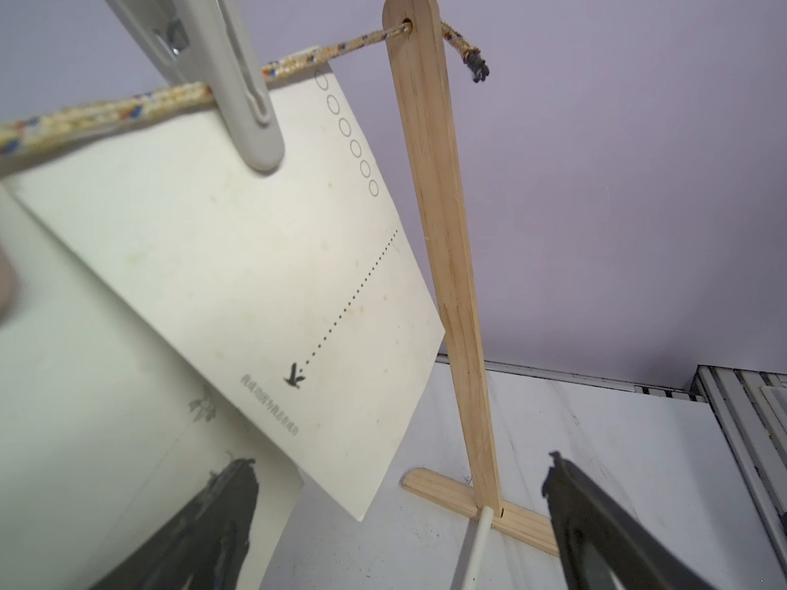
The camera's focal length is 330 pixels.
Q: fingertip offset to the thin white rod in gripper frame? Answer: right: 8.6 centimeters, down: 29.6 centimeters, forward: 15.3 centimeters
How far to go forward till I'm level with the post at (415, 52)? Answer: roughly 12.9 centimeters
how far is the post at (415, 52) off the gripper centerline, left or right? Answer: right: 0.4 centimeters
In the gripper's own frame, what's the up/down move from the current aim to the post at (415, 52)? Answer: up: 11.2 centimeters
